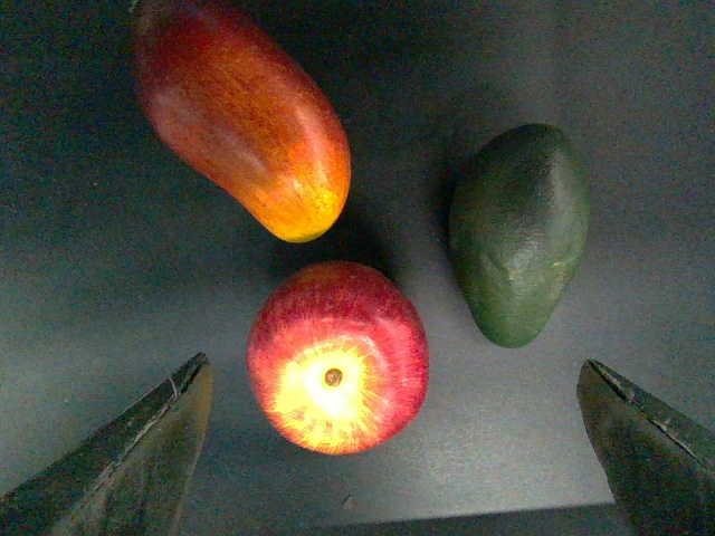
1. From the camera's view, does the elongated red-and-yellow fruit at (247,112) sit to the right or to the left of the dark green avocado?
Left.
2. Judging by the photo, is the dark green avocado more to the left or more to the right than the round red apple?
Right.
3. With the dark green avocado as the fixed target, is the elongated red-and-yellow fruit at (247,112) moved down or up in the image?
Down.
